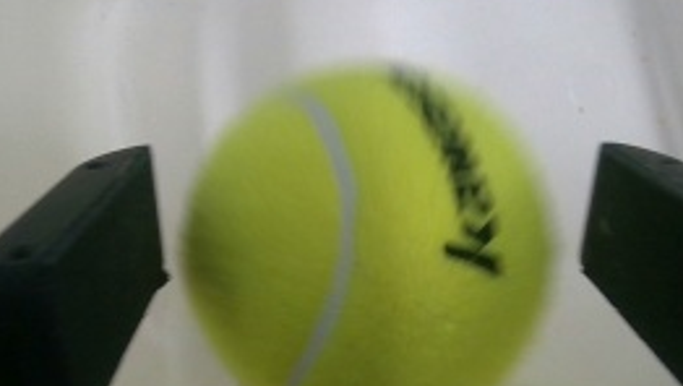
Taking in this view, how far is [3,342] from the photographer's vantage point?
68mm

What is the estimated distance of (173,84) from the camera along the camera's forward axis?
0.730 ft

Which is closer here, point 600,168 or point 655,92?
point 600,168

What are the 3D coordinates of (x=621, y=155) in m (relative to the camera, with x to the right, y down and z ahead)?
(0.047, -0.006, 0.096)

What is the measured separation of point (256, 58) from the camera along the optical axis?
8.89 inches

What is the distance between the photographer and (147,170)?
94 millimetres

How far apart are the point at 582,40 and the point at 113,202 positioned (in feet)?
0.68

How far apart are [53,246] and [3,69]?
12.6cm

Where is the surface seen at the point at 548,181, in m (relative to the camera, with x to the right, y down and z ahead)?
(0.080, -0.005, 0.221)

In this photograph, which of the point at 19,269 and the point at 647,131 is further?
the point at 647,131

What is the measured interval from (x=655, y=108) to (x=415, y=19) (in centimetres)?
10.1

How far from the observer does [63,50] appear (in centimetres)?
20.0

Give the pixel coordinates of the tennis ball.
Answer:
[368, 251]

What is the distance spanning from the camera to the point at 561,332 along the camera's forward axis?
0.708 feet

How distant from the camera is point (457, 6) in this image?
23.1cm

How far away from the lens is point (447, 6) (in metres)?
0.23

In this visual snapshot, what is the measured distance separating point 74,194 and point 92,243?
11 mm
